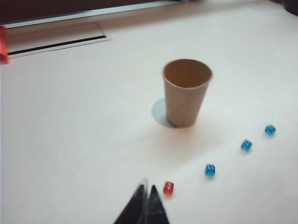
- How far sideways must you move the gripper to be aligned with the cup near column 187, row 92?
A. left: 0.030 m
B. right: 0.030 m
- B
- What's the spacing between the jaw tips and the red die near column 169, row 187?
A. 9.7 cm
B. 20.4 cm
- B
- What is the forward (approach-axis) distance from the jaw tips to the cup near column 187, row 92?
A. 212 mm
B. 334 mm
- A
